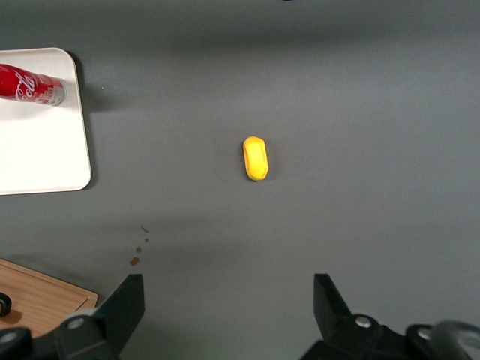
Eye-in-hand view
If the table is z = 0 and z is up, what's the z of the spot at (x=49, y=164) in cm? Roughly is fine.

roughly 0 centimeters

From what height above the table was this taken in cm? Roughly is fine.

roughly 57 centimeters

